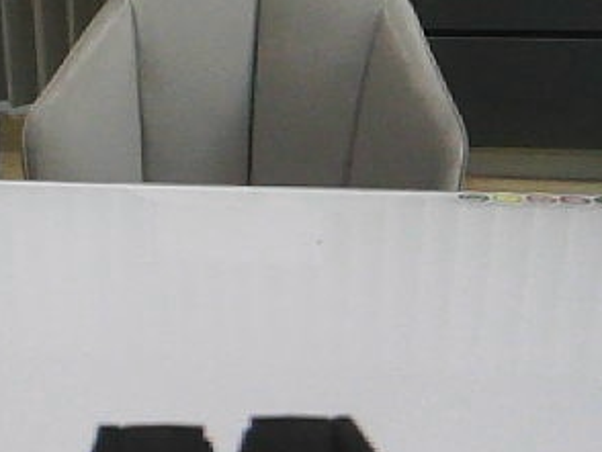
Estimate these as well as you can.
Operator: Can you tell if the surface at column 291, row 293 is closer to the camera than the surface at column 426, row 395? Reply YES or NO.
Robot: NO
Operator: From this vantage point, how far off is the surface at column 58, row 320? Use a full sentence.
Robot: The camera depth at the surface at column 58, row 320 is 62.3 cm.
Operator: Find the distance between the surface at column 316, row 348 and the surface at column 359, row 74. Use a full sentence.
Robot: The distance of the surface at column 316, row 348 from the surface at column 359, row 74 is about 58.6 cm.
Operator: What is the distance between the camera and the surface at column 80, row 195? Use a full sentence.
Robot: The camera is separated from the surface at column 80, row 195 by 85.3 cm.
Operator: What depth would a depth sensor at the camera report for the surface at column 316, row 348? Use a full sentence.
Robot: From the look of it, the surface at column 316, row 348 is 60.3 cm from the camera.
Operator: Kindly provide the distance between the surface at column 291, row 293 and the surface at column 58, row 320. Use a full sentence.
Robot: The distance of the surface at column 291, row 293 from the surface at column 58, row 320 is about 15.7 cm.
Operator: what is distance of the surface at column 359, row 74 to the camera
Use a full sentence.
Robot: The camera depth at the surface at column 359, row 74 is 113.4 cm.
